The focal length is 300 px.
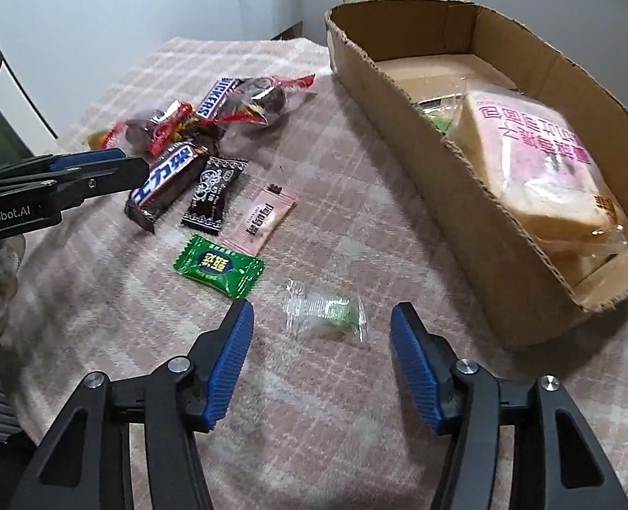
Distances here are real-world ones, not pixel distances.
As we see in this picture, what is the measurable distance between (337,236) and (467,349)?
0.088 metres

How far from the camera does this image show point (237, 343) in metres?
0.100

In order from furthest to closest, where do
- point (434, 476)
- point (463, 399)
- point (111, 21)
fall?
point (111, 21)
point (434, 476)
point (463, 399)

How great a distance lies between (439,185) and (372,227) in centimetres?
4.6

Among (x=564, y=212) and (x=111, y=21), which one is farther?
(x=111, y=21)

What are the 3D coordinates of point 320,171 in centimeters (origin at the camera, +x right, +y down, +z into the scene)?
(0.4, -5.1, 18.0)

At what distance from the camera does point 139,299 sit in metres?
0.152

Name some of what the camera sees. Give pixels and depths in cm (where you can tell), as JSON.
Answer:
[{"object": "cardboard box", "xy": [420, 137], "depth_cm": 11.8}, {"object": "clear-wrapped green candy", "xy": [325, 315]}, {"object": "pink sachet", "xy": [264, 217], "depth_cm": 16.4}, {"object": "bread pack", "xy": [548, 156], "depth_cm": 11.0}, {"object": "green packet", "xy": [218, 266], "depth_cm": 15.3}, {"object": "black sachet", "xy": [215, 193], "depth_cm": 16.9}]

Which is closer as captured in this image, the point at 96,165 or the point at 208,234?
the point at 96,165

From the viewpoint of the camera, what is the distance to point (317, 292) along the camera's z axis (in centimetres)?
14.6

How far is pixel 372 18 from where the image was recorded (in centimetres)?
19.3

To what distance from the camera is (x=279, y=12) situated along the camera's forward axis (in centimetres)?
52.2

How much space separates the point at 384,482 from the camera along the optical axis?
0.328 feet

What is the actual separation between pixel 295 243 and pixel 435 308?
7.9cm

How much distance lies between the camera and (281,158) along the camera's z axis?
190 mm

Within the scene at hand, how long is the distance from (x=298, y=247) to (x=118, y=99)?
1.039ft

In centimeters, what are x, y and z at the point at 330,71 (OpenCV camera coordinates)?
(1.5, -16.3, 23.3)

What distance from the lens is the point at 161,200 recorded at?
173 mm
